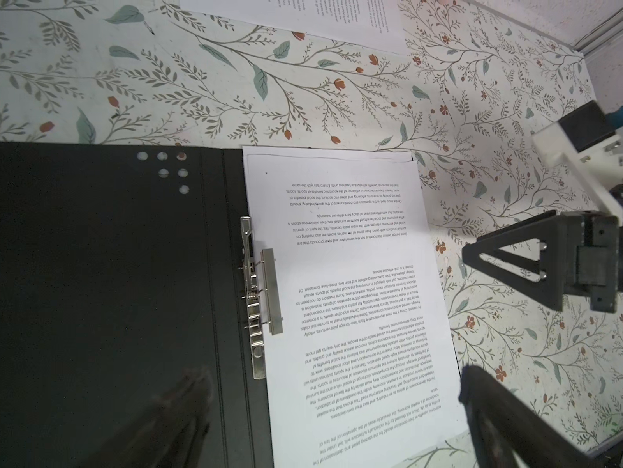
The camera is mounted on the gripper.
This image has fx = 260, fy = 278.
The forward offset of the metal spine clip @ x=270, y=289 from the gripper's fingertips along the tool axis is 12 cm.
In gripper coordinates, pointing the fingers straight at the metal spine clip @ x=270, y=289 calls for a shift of 6 cm to the left and 5 cm down.
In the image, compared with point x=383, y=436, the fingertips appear higher.
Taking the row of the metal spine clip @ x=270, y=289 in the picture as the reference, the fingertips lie below it.
